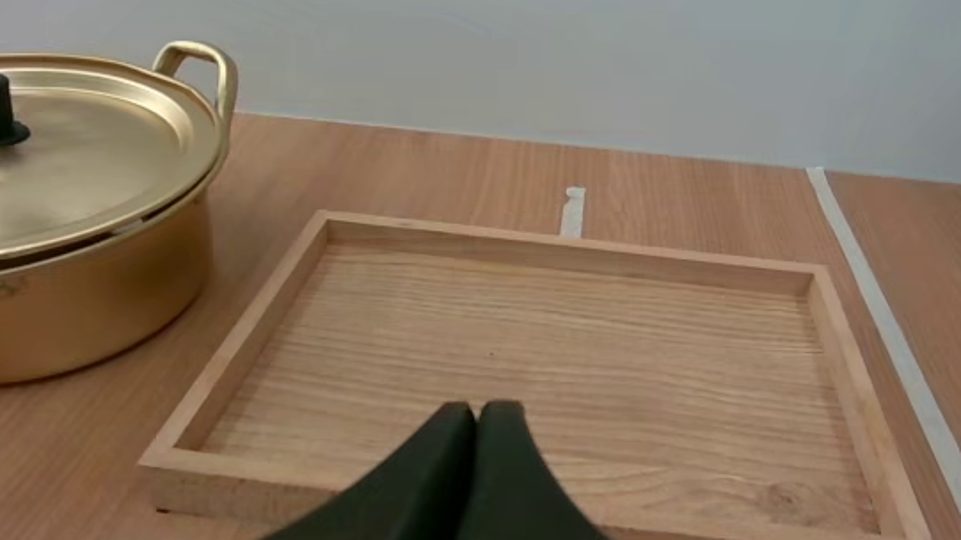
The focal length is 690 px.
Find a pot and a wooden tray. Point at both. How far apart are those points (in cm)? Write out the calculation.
Pot: pixel (105, 151), depth ≈ 28.6 cm
Wooden tray: pixel (693, 386), depth ≈ 29.0 cm
Gap in the image plane ≈ 26.6 cm
Depth gap = 29.0 − 28.6 = 0.4 cm
Total distance = √(gap in the image plane² + depth gap²) = √(26.6² + 0.4²) = 26.6 cm
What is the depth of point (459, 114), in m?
0.477
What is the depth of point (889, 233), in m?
0.418
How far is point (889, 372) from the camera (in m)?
0.318
